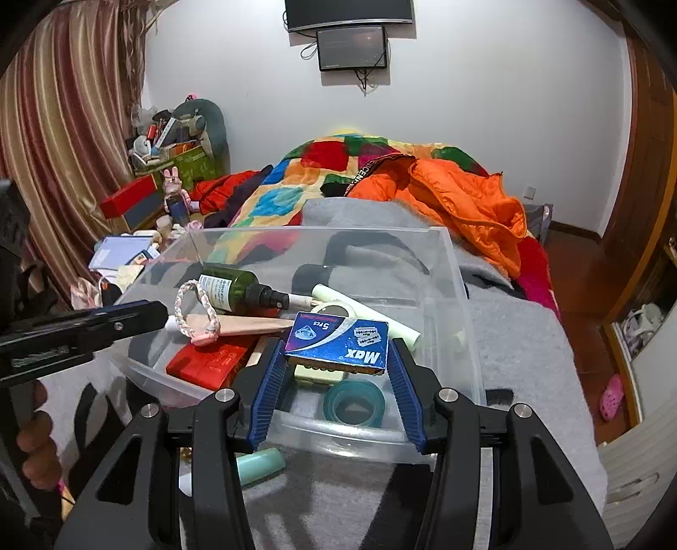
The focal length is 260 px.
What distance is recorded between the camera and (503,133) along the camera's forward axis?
3.984 feet

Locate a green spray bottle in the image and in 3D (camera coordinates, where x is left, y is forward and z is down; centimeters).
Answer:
[237, 290], at (8.1, 21.3, 0.8)

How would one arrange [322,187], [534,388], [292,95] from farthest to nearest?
[292,95]
[322,187]
[534,388]

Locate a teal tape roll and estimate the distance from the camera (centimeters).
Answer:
(354, 402), 16.2 centimeters

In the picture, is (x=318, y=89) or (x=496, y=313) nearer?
(x=496, y=313)

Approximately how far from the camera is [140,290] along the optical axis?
187 mm

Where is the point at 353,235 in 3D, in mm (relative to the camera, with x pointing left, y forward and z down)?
(-16, 210, -37)

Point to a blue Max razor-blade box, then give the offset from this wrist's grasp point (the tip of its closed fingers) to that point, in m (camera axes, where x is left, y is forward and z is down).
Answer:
(339, 343), offset (-0.002, -0.008, -0.007)

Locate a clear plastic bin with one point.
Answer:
(454, 272)

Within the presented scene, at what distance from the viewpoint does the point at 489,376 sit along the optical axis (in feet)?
0.53

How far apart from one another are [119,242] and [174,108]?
149.2 cm

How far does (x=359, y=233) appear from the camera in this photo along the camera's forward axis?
209mm

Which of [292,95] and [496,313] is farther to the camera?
[292,95]

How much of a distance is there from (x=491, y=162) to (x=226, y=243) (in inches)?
70.24

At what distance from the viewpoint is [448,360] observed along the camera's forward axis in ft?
0.47

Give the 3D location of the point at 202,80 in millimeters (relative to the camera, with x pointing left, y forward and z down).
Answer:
(953, 1304, -1464)

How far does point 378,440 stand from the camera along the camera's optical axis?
8.6cm

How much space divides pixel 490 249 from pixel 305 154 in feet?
2.12

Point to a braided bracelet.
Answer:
[199, 315]

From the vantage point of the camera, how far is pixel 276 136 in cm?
158.4

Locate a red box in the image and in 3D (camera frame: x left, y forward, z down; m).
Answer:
(212,360), at (0.090, 0.173, 0.059)

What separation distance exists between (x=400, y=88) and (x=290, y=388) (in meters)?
1.67

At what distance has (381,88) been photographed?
1.24m
